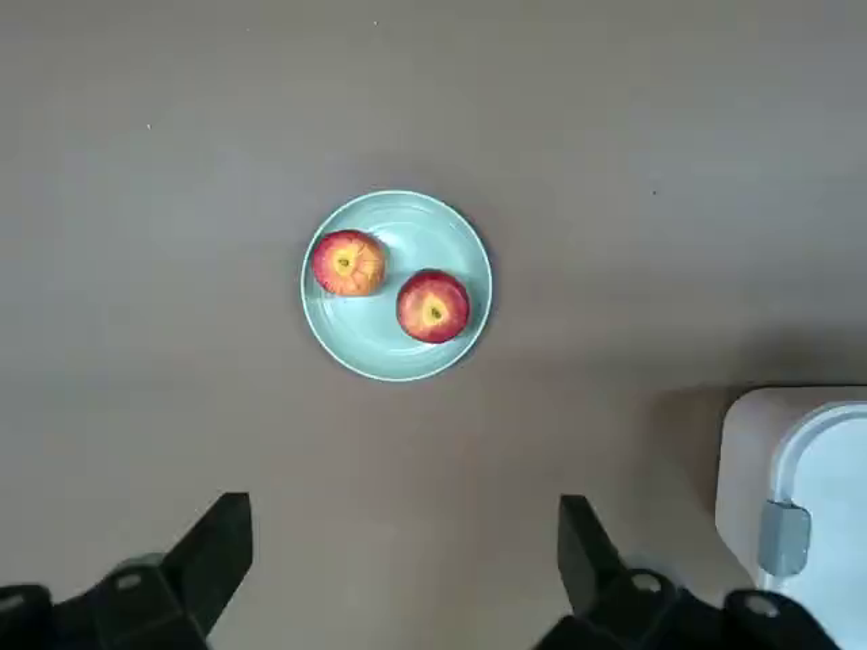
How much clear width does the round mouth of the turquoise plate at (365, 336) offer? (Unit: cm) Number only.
19
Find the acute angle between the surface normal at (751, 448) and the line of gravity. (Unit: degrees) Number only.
79
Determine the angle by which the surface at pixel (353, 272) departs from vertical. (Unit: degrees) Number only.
86
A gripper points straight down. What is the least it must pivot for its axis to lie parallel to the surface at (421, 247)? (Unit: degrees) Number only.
88
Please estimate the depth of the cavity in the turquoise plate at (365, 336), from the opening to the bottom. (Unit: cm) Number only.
2
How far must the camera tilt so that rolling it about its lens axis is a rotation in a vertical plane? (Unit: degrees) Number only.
81
